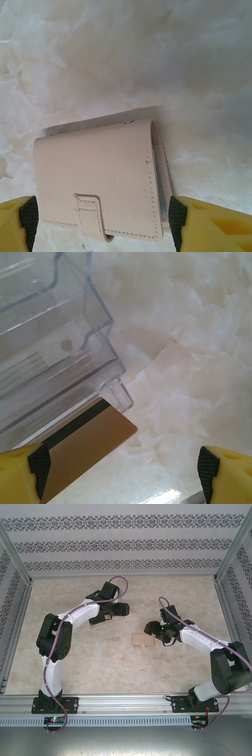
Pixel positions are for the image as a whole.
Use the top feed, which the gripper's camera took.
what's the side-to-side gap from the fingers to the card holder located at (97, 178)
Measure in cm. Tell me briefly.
About 0.4 centimetres to the left, I think.
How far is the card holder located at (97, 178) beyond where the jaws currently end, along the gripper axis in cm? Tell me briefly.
4.3 centimetres in the pointing direction.
